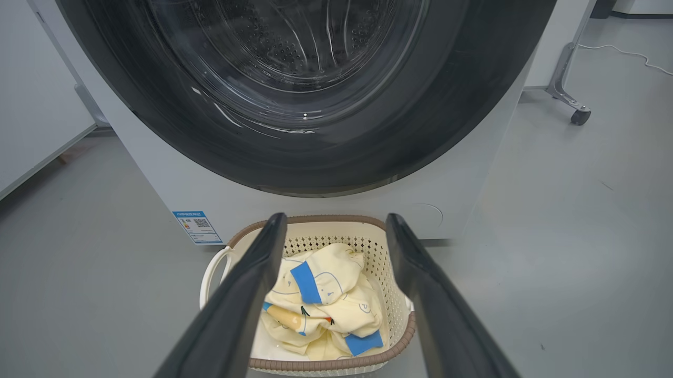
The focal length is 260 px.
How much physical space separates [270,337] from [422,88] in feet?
1.418

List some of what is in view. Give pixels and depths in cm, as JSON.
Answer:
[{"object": "black washing machine door", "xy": [462, 105], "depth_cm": 29.8}, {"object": "blue energy sticker", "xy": [197, 226], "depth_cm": 53.0}, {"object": "caster", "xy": [580, 117], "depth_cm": 86.0}, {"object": "white washing machine", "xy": [173, 178], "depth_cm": 44.2}]

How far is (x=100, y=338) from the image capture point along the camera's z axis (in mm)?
466

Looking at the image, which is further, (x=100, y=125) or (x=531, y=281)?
(x=100, y=125)

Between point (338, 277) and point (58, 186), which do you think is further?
point (58, 186)

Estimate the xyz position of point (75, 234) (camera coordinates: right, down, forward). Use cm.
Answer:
(-70.0, 14.0, 67.8)

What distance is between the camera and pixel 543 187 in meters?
0.662

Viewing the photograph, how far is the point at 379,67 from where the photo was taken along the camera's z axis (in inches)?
12.85

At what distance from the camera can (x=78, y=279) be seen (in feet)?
1.863

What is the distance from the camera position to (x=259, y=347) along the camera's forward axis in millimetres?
409

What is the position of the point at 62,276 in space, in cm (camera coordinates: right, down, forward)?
(-63.3, 21.9, 57.6)

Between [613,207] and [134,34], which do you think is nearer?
[134,34]

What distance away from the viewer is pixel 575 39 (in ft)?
2.824

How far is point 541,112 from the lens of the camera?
3.146 ft

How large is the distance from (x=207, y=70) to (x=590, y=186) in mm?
905

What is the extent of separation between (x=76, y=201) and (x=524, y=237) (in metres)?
1.247

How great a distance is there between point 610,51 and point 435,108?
2.030 m

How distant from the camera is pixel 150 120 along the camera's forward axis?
13.36 inches
